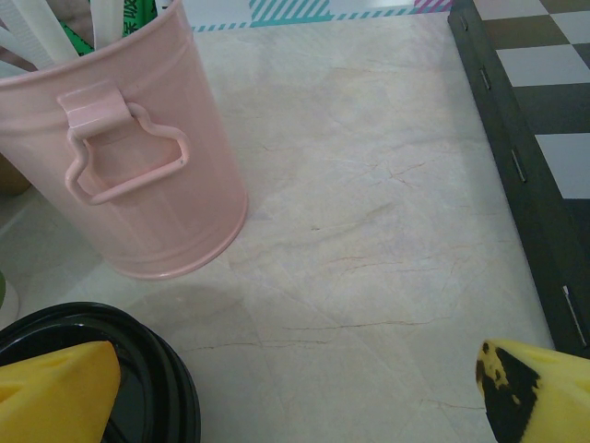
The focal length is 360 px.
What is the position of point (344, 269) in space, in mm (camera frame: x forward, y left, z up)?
(183, -27, -23)

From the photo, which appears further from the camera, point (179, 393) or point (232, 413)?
point (232, 413)

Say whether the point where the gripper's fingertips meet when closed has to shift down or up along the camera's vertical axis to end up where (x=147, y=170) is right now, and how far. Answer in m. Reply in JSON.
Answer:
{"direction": "up", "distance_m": 0.056}

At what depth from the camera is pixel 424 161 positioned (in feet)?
0.729

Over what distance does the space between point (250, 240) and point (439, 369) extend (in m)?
0.111

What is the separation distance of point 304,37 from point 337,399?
12.57 inches

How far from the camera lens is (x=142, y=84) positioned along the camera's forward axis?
122 millimetres

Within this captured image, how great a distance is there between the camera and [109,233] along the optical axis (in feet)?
0.536

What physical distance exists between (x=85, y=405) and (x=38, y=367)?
13 millimetres

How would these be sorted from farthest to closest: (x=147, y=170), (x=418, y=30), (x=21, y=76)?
1. (x=418, y=30)
2. (x=147, y=170)
3. (x=21, y=76)

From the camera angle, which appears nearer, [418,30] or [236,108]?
[236,108]

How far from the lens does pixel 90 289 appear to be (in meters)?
0.195

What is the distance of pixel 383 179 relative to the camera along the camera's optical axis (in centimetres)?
21.7

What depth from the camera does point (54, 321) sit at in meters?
0.132

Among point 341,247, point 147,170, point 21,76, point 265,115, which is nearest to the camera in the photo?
point 21,76

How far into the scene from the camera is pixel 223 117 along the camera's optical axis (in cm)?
28.0

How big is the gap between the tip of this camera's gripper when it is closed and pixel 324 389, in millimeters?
66

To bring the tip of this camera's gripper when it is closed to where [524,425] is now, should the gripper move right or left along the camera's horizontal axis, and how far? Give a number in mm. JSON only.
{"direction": "right", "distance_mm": 47}

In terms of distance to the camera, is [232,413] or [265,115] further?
[265,115]

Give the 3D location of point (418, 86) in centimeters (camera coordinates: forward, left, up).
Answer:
(27.2, -9.6, 10.3)

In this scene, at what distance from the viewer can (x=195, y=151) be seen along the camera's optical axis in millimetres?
152

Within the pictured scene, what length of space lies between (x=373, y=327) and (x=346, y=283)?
0.98 inches

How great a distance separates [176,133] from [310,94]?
172 millimetres

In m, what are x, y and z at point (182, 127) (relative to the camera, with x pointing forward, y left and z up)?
(0.141, 0.042, 0.037)

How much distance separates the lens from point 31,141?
123 mm

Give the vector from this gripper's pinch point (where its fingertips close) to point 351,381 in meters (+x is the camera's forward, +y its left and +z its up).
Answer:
(0.056, -0.024, -0.030)
